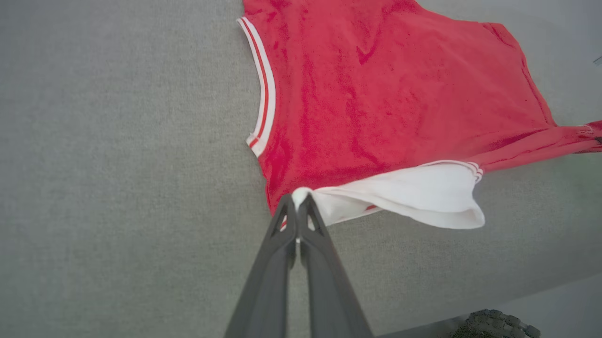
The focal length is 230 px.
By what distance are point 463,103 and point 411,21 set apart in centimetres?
12.4

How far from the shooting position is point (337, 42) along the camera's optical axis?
0.26 m

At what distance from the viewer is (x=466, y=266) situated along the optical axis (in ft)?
0.70

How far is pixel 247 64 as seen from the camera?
0.25 m

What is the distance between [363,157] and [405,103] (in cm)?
8.3

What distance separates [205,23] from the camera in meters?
0.27

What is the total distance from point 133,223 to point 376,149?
0.22 metres

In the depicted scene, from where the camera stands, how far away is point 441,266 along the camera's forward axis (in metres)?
0.21

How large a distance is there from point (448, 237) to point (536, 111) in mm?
199

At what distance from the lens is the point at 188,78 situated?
0.24 metres

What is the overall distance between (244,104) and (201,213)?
113 millimetres

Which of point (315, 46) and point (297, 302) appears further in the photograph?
point (315, 46)

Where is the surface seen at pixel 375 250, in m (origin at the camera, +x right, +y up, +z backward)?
(0.068, -0.081, -0.209)

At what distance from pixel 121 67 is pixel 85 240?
0.579ft

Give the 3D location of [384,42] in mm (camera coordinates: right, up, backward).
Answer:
(99, 141, -266)

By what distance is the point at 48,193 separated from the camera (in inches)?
7.38

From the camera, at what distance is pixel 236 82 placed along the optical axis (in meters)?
0.24

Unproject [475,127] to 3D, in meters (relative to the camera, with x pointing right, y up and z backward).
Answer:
(0.187, 0.037, -0.240)

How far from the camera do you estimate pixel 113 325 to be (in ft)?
0.55
